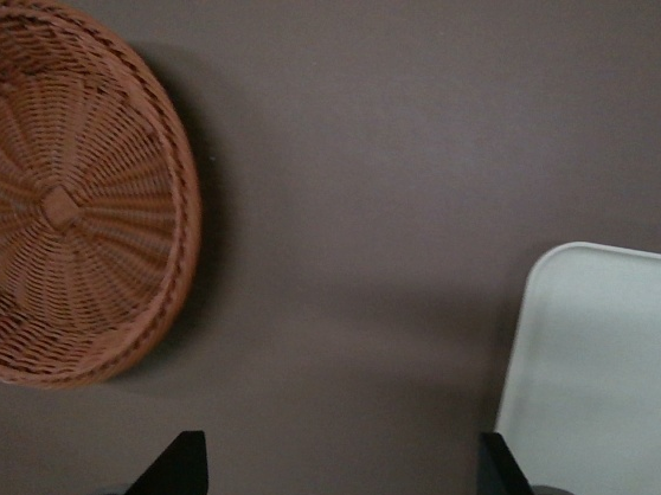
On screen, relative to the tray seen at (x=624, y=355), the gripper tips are lower.
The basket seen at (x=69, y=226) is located 0.361 metres from the end effector's fingertips.
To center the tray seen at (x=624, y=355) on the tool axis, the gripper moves 0.191 metres to the right and 0.023 metres down.
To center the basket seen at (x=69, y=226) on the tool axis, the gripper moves 0.255 metres to the left and 0.068 metres up.
